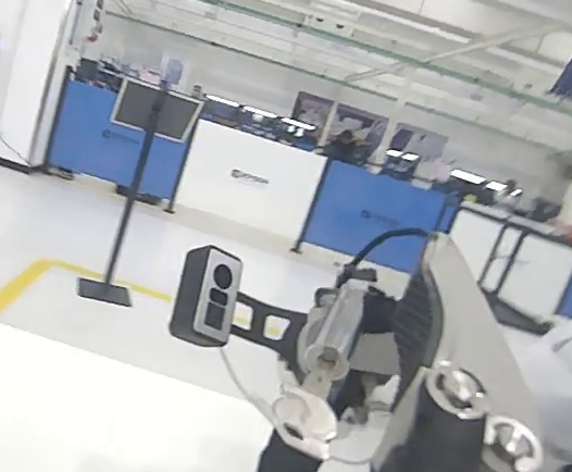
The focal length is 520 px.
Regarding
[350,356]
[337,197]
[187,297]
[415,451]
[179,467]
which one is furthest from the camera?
[337,197]

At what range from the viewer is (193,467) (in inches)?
22.16

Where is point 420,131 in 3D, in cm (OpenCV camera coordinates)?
(140.5, -112.7, 594.8)

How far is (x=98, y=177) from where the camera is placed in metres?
4.428

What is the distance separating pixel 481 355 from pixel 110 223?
3835 mm

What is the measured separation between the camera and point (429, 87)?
587.4 centimetres

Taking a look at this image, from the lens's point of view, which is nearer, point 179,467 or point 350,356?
point 350,356

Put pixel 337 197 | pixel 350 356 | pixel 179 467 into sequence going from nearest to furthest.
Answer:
pixel 350 356 < pixel 179 467 < pixel 337 197

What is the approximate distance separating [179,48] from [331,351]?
579.5cm

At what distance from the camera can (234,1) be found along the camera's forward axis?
557.1 cm

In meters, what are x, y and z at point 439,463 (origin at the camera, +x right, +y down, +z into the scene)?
(0.021, 0.032, 0.081)

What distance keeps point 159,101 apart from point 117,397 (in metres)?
2.012

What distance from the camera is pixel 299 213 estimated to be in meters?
4.607

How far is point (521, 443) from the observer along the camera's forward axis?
90 millimetres

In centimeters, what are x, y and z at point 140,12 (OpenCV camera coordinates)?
(-150.3, -239.5, 525.6)

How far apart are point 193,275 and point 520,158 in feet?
20.648

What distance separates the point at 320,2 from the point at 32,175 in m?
3.572

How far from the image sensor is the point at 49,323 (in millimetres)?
2095

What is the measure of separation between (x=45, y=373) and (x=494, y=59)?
20.051 ft

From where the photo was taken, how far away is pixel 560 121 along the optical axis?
235.56 inches

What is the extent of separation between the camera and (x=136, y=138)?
14.343 ft

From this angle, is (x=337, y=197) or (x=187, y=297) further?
(x=337, y=197)
